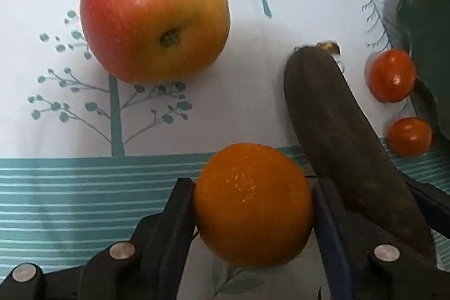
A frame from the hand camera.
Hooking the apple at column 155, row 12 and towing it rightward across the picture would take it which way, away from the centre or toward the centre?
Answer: toward the centre
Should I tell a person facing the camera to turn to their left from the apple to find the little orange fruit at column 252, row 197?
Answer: yes
